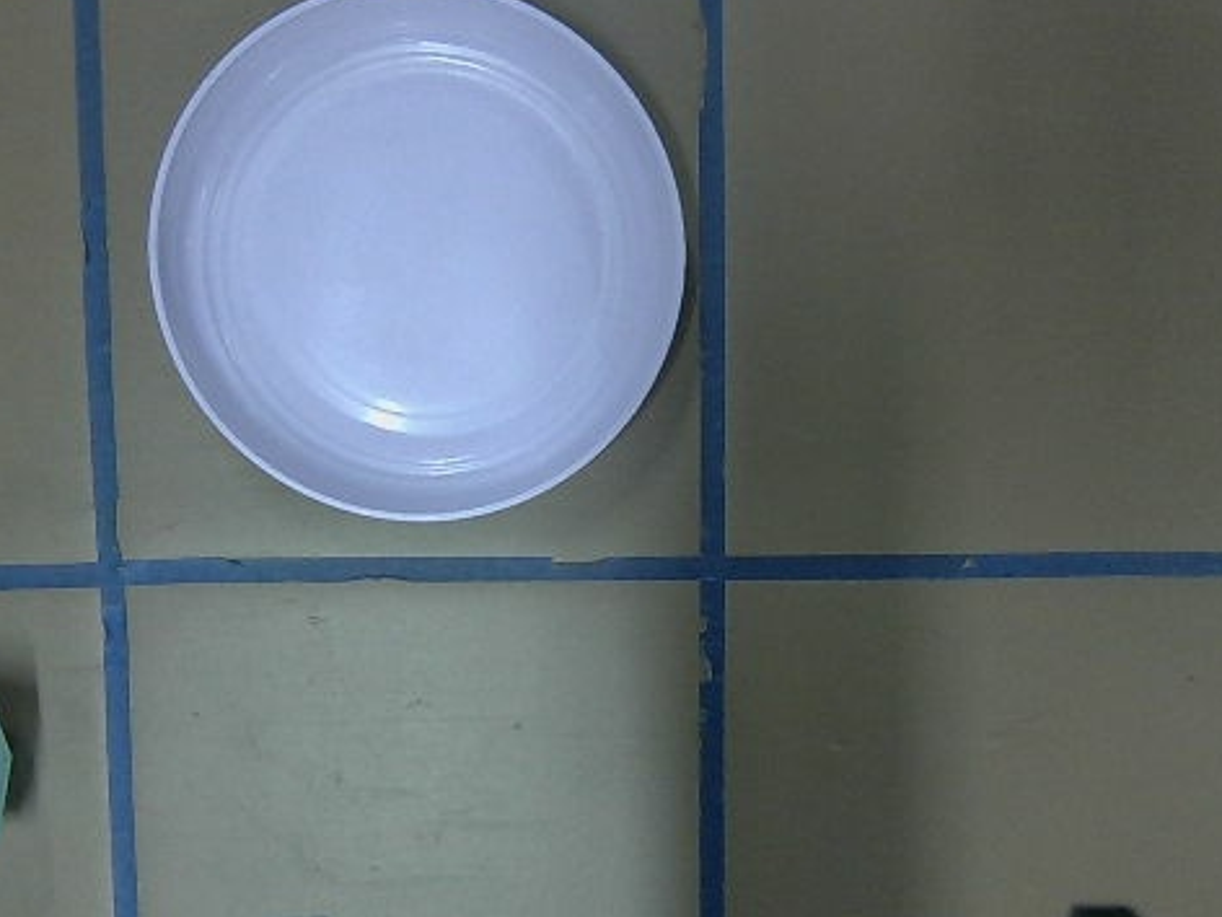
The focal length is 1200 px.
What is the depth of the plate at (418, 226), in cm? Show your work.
Actual span ≈ 20.4 cm
Edge pixels: (148, 249), (684, 249)
Span in pixels = 684 - 148 = 536 px
Distance = focal length * actual span / span in pixels = 1200 * 20.4 / 536 = 45.7 cm
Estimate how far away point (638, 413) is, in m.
0.48
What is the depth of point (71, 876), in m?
0.50
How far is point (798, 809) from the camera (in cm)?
49.4
